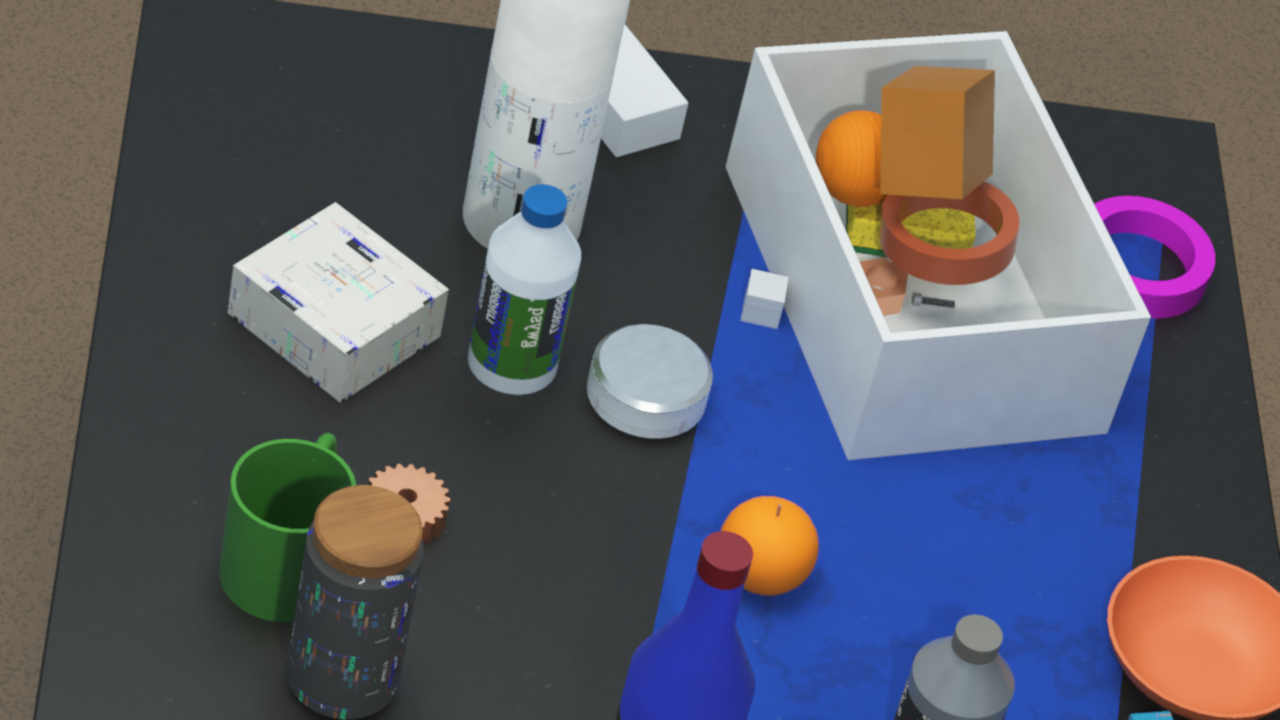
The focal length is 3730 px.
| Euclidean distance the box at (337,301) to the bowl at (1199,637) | 0.64 m |
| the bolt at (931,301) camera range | 2.74 m |
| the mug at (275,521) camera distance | 2.48 m |
